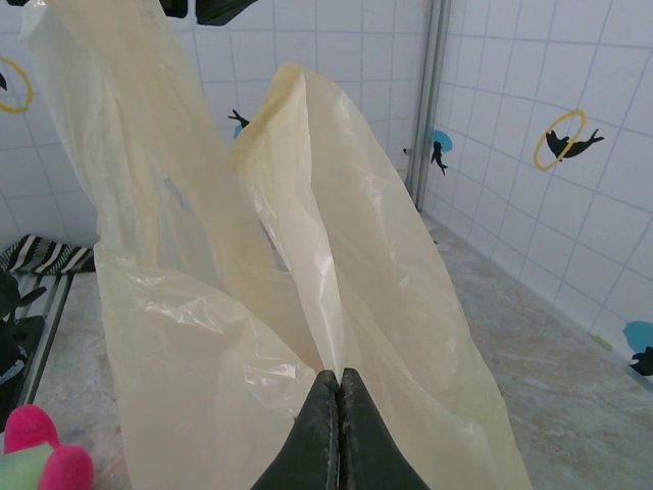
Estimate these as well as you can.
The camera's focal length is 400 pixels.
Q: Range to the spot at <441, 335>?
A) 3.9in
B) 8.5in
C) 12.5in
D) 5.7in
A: D
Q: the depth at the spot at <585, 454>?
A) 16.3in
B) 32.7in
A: A
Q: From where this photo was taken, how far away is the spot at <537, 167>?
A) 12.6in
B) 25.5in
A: B
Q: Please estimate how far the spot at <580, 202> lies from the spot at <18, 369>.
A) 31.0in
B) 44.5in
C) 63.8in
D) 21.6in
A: A
